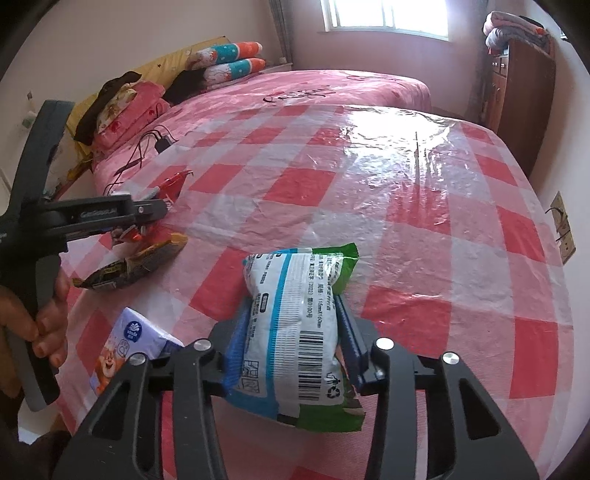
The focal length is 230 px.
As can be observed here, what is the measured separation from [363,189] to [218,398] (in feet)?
0.632

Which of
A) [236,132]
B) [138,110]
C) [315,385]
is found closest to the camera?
[315,385]

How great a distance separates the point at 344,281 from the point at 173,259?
0.144m

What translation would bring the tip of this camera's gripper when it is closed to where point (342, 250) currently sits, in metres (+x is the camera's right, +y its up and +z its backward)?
(0.026, 0.033, -0.008)

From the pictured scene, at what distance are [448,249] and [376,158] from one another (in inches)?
5.11

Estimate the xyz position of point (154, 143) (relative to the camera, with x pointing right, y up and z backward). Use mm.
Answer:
(-662, 466, -822)

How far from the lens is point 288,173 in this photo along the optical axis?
8.91 inches

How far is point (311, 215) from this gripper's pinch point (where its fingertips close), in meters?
0.080

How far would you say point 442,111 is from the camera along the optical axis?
1674 millimetres

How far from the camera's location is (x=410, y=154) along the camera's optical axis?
222 millimetres

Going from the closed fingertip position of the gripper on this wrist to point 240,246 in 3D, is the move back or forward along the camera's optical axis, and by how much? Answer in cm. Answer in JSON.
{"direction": "forward", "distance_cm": 4.3}

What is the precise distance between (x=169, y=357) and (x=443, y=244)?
177mm

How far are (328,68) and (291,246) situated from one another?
287.7 centimetres

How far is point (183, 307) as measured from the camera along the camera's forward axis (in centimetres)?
14.3

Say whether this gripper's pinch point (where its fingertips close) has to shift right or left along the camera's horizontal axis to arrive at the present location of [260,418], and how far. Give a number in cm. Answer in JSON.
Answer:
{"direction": "left", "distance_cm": 2.0}

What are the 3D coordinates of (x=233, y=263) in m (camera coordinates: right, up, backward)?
(-0.047, -0.013, -0.162)

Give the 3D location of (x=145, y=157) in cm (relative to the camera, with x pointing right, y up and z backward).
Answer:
(-61.2, 35.1, -71.6)

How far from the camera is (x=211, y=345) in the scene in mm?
73

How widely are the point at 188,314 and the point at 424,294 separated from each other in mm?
156

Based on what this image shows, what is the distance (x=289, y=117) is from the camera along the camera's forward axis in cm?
34.6

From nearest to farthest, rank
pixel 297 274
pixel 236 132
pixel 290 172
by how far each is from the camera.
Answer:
1. pixel 297 274
2. pixel 290 172
3. pixel 236 132

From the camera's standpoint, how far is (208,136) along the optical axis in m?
0.367

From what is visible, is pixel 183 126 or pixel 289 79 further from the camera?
pixel 289 79

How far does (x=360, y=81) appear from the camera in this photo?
91.2 centimetres

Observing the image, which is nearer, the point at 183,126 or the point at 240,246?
the point at 240,246

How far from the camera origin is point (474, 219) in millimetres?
149

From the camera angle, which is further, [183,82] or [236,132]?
[183,82]
